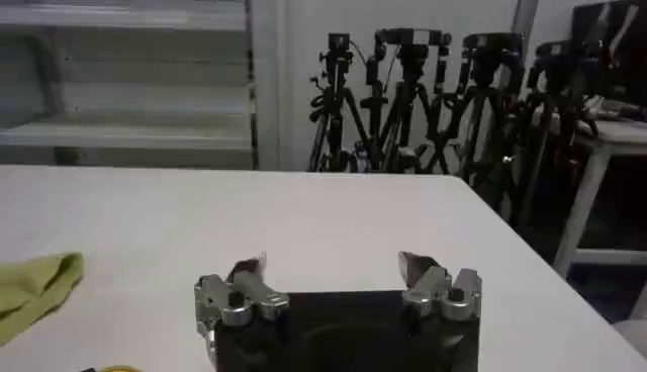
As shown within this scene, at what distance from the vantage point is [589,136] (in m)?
1.05

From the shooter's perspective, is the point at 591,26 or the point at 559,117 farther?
the point at 591,26

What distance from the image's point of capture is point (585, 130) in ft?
3.47

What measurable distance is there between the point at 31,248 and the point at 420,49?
1.13m

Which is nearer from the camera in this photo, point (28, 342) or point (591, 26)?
point (28, 342)

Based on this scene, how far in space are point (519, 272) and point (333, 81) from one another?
3.070 ft

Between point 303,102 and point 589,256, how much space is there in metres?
1.38

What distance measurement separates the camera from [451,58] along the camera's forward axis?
1541 millimetres

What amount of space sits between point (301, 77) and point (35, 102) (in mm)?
1090

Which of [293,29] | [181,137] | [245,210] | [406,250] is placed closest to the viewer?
[406,250]

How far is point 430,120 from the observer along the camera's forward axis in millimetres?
1299

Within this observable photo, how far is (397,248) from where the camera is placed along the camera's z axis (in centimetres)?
42.7

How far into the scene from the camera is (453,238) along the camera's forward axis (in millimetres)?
455

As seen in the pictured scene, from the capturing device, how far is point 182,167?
1473 millimetres

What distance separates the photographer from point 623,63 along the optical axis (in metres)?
1.23

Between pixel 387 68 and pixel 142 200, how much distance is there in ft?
4.00

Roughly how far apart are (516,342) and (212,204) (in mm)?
431

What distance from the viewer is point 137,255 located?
39.8 cm

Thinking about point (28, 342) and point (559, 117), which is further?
point (559, 117)

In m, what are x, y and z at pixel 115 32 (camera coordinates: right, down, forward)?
(-0.836, -0.628, 1.306)

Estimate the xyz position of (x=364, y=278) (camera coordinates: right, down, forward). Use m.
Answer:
(0.041, 0.095, 0.372)

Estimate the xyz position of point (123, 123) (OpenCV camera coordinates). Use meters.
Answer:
(-0.756, -0.253, 1.231)

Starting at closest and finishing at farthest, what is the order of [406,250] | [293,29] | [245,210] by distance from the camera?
[406,250], [245,210], [293,29]
